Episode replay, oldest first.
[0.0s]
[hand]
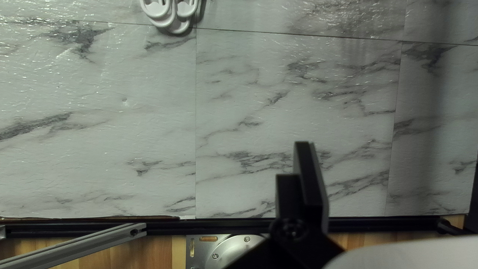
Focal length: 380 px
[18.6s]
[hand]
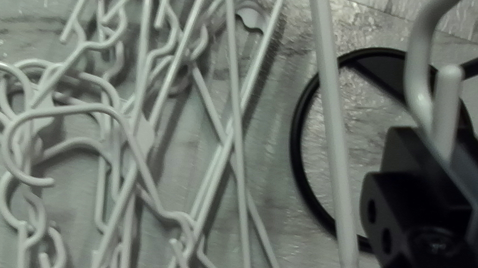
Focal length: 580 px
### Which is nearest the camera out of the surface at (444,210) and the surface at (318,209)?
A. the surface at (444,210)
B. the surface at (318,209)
A. the surface at (444,210)

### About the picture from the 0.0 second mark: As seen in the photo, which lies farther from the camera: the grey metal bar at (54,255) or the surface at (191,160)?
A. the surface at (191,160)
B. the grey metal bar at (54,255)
A. the surface at (191,160)

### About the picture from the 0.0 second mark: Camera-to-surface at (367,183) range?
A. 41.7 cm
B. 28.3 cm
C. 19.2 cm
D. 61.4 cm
D. 61.4 cm

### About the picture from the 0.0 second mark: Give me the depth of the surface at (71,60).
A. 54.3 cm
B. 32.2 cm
A. 54.3 cm

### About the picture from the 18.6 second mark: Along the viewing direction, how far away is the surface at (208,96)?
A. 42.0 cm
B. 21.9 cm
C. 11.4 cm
A. 42.0 cm

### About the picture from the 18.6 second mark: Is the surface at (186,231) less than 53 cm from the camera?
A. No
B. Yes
B. Yes

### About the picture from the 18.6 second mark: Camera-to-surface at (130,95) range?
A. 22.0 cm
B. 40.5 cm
B. 40.5 cm

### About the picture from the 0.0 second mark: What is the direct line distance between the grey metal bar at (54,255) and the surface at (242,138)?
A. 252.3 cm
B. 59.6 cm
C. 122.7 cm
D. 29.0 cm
D. 29.0 cm

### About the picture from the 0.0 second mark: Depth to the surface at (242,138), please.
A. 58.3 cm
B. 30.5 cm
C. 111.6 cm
A. 58.3 cm

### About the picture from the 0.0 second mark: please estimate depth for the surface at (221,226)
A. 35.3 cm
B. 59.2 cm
B. 59.2 cm

